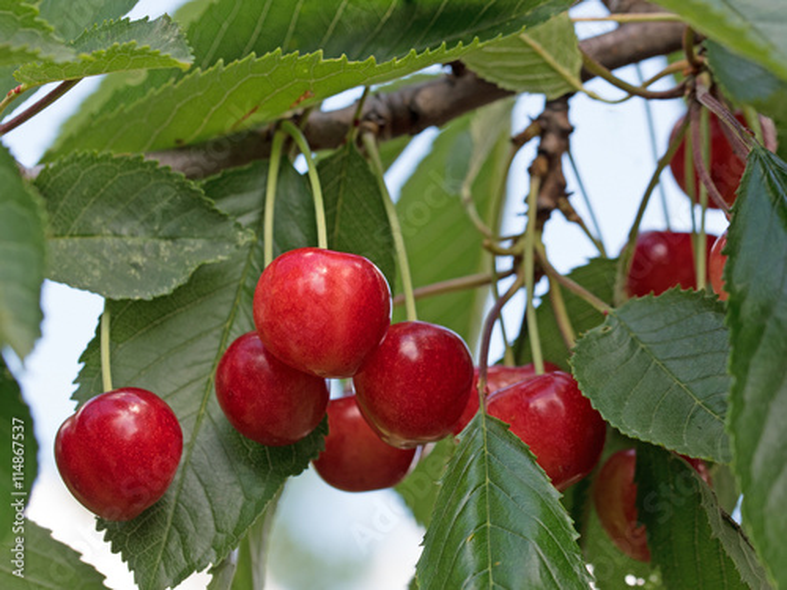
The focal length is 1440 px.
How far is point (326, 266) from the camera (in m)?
0.207
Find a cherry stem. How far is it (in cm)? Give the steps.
Position in the image: (532, 272)
Edges: (531, 177), (535, 373)
Span in the image = √((535 - 531)² + (373 - 177)²) = 196 px
Physical span ≈ 3.3 cm
Distance = focal length × physical span / span in the image = 1440 × 3.3 / 196 = 24.2 cm
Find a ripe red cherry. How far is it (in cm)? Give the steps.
Position in the image: (321, 310)
Edges: (254, 298), (389, 323)
Span in the image = √((389 - 254)² + (323 - 298)²) = 137 px
Physical span ≈ 2.0 cm
Distance = focal length × physical span / span in the image = 1440 × 2.0 / 137 = 21.0 cm
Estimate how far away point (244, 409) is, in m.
0.213
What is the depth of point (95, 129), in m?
0.239
